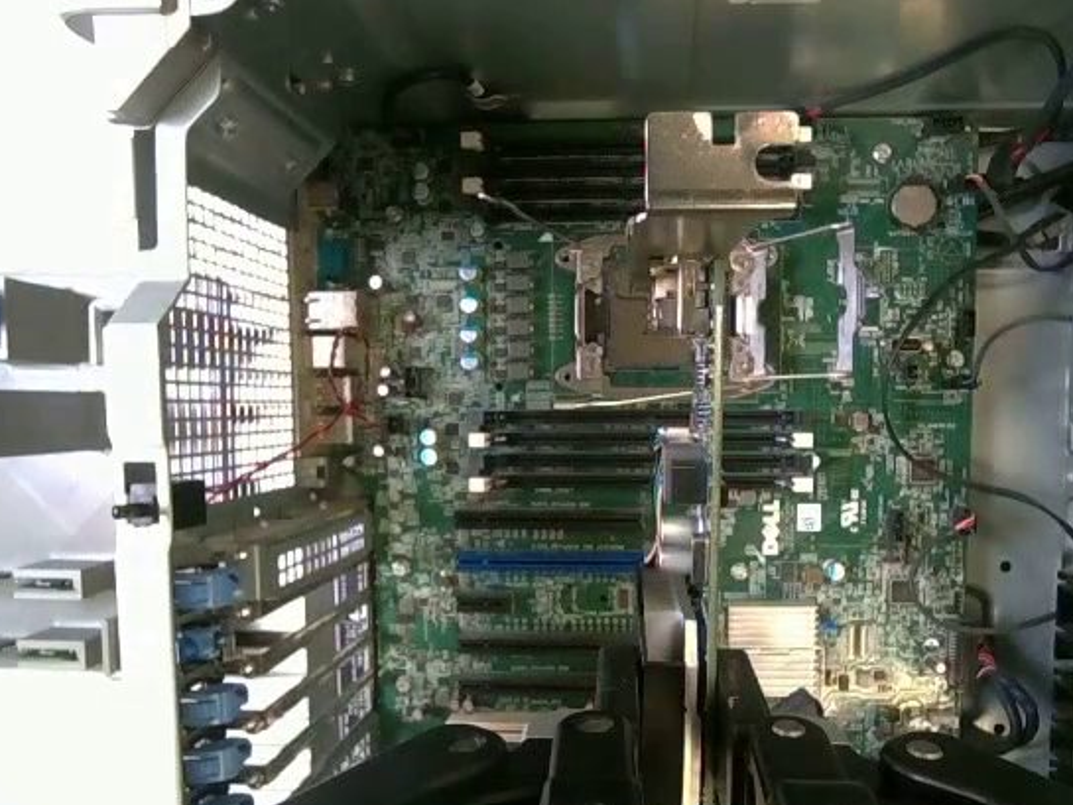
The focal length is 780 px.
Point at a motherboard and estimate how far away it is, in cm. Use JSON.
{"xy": [530, 382], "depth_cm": 36.7}
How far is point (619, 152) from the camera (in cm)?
35.6
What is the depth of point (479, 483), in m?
0.353
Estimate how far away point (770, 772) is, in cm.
9.7
